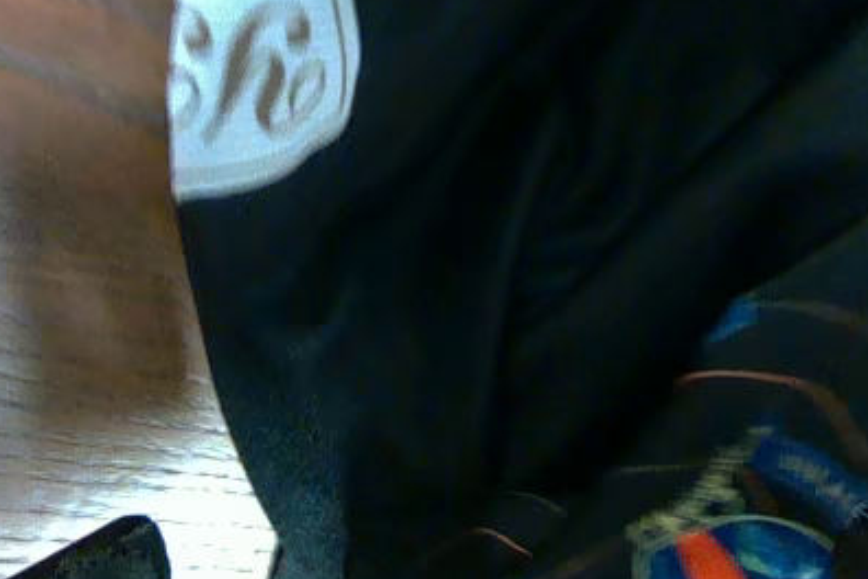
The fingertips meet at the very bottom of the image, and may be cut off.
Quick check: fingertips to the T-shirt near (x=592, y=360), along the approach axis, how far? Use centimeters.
~4.4 centimeters

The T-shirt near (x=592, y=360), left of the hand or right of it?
Right

